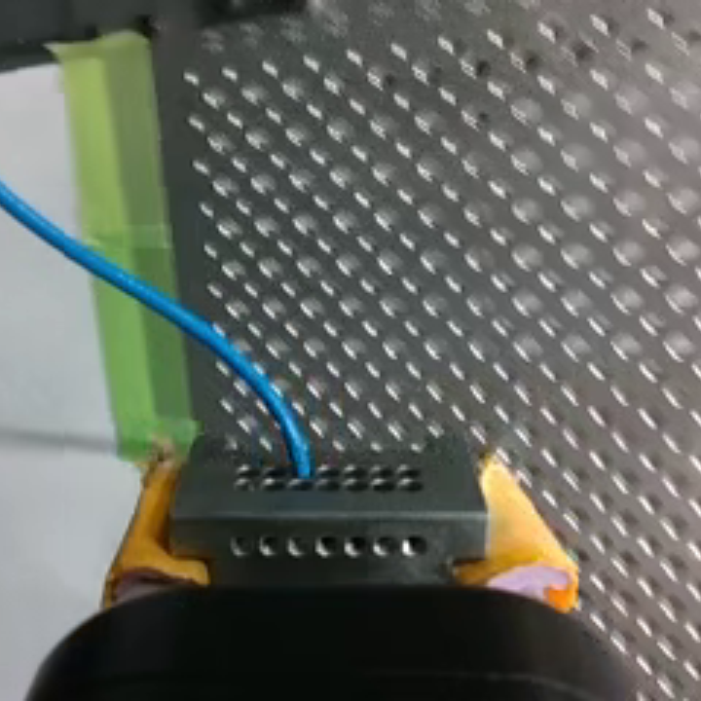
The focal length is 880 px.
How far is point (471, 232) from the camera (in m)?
0.379
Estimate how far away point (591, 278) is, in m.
0.365
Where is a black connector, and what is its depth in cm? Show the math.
Pixel: (334, 527)
Edge pixels: (173, 513), (486, 509)
Size in pixels = √((486 - 173)² + (513 - 509)²) = 313 px
Physical size ≈ 3.9 cm
Depth = focal length × physical size / size in pixels = 880 × 3.9 / 313 = 11.0 cm
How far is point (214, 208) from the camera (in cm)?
42.1
